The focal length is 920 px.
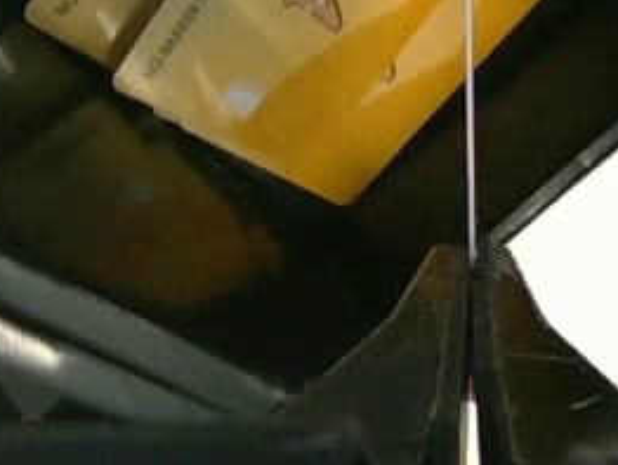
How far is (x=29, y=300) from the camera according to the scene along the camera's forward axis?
147mm

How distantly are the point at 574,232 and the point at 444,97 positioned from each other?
3.15 inches

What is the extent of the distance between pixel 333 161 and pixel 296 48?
0.04 metres

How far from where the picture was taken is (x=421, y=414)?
3.23 inches

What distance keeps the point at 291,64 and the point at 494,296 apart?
109 mm

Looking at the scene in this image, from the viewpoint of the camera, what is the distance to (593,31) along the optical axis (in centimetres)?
21.4

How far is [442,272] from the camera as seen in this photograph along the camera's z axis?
0.419 feet

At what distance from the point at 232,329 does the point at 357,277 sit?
0.06 metres

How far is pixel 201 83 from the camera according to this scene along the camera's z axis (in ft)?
0.68

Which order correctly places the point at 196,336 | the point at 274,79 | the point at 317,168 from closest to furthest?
1. the point at 196,336
2. the point at 274,79
3. the point at 317,168

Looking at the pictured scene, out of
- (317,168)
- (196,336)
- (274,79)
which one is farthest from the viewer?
(317,168)

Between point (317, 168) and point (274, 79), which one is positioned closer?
point (274, 79)

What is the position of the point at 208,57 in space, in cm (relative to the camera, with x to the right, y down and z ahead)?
(-2.1, -3.8, 20.5)

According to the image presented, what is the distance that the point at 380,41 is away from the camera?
213 mm

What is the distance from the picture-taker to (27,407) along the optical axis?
0.26 m

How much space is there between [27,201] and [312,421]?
3.60 inches

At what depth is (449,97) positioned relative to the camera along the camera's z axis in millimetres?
234

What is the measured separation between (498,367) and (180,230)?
111mm

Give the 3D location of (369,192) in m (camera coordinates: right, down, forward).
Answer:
(0.016, -0.011, 0.242)

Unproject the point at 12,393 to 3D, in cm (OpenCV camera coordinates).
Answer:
(-7.4, 4.0, 25.3)

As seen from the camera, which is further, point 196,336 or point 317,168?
point 317,168

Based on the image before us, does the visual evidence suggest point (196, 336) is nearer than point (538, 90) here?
Yes

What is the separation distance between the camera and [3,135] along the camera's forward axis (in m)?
0.17
